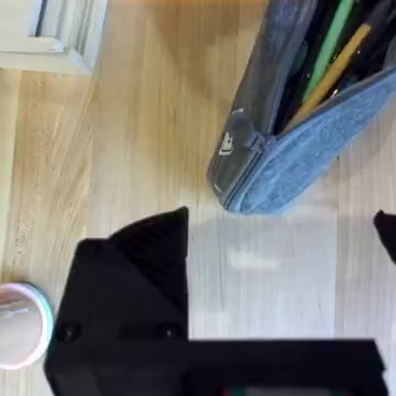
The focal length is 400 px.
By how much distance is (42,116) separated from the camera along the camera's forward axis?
0.42m

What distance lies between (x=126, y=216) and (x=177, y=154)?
77mm

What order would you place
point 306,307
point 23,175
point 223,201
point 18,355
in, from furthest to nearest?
point 23,175 > point 18,355 > point 306,307 > point 223,201

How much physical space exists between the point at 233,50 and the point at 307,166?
0.474 ft

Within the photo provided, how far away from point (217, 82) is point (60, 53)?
14.5cm

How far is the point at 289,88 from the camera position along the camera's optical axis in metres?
0.32

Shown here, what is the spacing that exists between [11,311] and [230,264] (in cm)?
20.1

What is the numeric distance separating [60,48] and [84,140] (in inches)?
3.48

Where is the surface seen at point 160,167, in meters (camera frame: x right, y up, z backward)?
(-0.036, 0.029, -0.380)

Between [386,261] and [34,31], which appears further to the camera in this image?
[34,31]

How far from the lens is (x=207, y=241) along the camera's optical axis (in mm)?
360

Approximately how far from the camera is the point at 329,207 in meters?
0.34

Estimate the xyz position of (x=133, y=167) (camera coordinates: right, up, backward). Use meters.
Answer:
(-0.062, 0.029, -0.387)

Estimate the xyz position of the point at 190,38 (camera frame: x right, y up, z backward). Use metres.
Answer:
(-0.007, 0.154, -0.387)

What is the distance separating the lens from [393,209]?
0.33m

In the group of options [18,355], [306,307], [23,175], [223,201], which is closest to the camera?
[223,201]

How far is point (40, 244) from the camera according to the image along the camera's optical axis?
40.5 cm

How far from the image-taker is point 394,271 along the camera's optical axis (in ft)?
1.05

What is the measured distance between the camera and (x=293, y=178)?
0.30 meters

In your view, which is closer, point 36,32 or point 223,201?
point 223,201

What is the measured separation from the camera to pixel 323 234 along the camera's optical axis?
13.23 inches

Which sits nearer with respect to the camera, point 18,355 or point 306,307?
point 306,307

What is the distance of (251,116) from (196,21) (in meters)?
0.17
